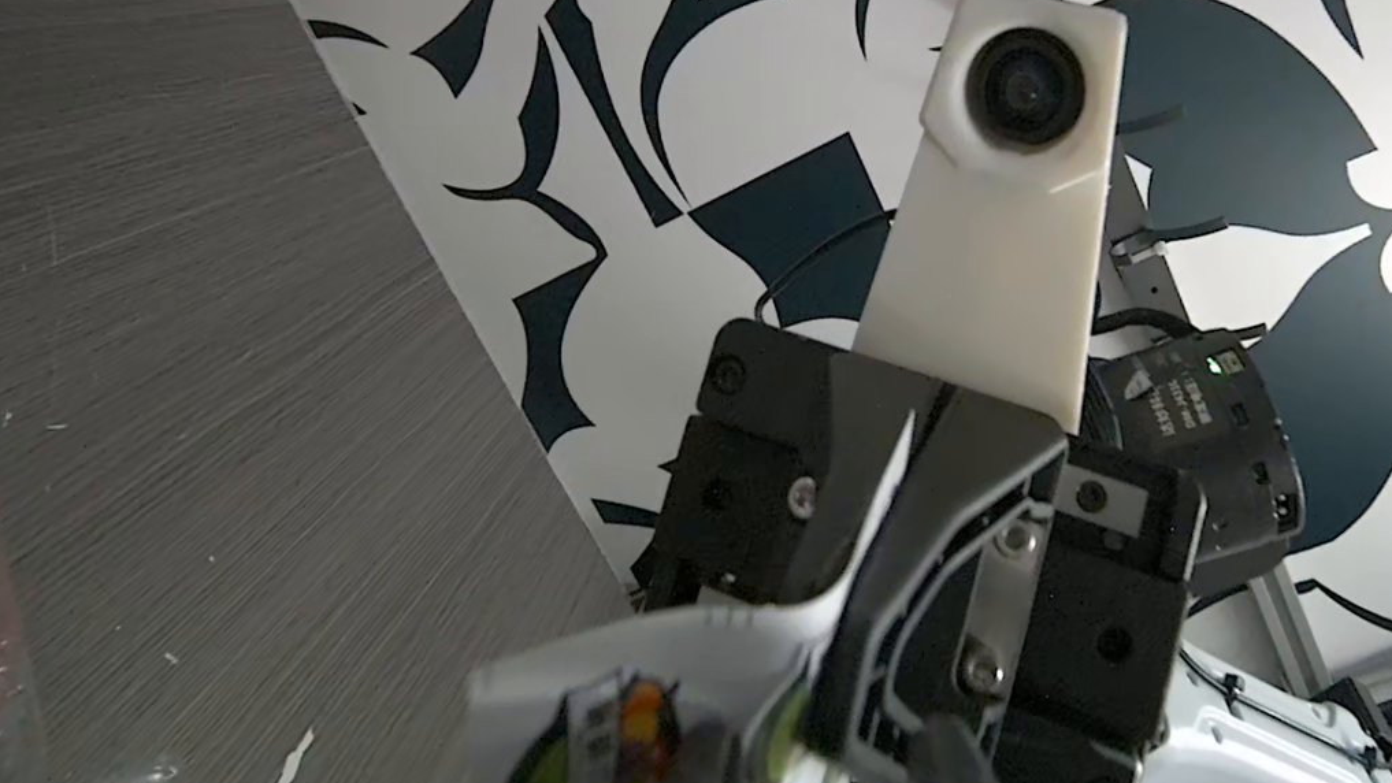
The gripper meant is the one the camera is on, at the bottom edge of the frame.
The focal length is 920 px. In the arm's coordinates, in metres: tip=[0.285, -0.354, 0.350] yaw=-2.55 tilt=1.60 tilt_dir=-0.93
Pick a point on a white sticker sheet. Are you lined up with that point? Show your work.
White sticker sheet: at (597, 749)
Spot straight below the gripper: (806, 778)
Gap right in the image ≈ -0.021 m
Gap up in the image ≈ -0.008 m (measured in the arm's xy plane; from this camera angle, the point appears above the landing spot)
Image right, in the arm's axes = (cos(yaw), sin(yaw)) = (cos(-2.55), sin(-2.55)) = (-0.830, -0.558)
Image up, in the arm's axes = (-sin(yaw), cos(yaw)) = (0.558, -0.830)
Move = gap right * image right + gap up * image up = -0.021 * (-0.830, -0.558) + (-0.008) * (0.558, -0.830) = (0.013, 0.018) m
New position = tip + move = (0.285, -0.354) + (0.013, 0.018) = (0.298, -0.336) m
Distance to move = sqrt(0.013^2 + 0.018^2) = 0.022 m
Lined up (within 0.02 m)? 0.022 >= 0.02, so no
